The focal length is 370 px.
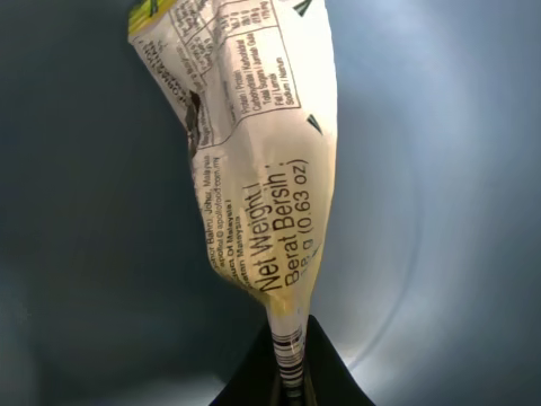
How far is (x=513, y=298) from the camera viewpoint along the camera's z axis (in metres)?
0.114

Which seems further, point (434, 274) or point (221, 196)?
point (434, 274)

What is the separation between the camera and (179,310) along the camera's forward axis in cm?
10.2

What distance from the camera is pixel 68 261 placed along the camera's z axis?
98 millimetres

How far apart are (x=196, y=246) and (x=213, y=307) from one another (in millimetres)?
18

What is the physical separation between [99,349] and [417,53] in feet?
0.385

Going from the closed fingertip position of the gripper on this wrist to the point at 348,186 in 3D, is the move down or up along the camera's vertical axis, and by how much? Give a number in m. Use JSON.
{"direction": "up", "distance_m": 0.039}

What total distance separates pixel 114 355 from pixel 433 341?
0.304ft

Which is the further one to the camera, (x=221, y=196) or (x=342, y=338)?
(x=342, y=338)

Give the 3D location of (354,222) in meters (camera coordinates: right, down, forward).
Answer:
(0.024, 0.006, 0.105)

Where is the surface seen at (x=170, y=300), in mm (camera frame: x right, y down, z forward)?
(-27, 27, 102)

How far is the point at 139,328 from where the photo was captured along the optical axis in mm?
101

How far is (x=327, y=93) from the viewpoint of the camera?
0.246 ft

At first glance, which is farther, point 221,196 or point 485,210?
point 485,210

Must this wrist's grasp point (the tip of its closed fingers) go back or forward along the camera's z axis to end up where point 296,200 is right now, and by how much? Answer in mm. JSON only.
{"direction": "back", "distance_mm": 23}

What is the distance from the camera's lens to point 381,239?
0.346 feet

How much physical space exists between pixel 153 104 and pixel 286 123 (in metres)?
0.046

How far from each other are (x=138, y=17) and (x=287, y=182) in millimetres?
54

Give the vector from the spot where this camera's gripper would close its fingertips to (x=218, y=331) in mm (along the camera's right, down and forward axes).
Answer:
(-18, 2, 8)

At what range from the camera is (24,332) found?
0.097 metres

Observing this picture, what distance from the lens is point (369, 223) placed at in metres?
0.105

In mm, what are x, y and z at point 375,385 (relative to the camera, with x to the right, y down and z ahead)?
(32, 55, 109)

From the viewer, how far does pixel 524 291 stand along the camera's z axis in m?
0.115

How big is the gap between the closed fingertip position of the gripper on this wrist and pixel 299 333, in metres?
0.024
